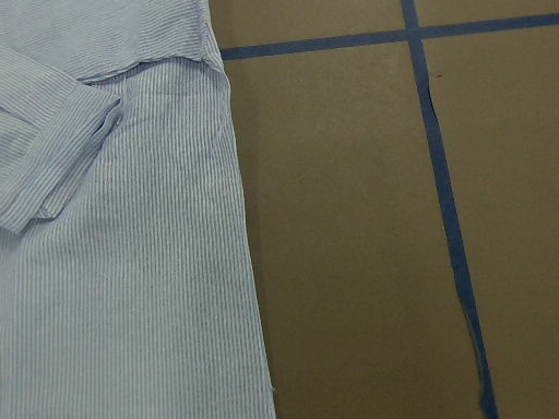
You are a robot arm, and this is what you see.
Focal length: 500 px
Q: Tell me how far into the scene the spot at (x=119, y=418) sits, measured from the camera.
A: roughly 29.3cm
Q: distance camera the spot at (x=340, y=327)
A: roughly 30.7cm
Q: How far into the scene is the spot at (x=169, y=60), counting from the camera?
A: roughly 37.0cm
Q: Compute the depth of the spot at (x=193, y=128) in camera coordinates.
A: roughly 35.5cm
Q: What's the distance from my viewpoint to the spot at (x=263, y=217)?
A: roughly 33.3cm
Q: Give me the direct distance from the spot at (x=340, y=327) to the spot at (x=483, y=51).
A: roughly 22.3cm
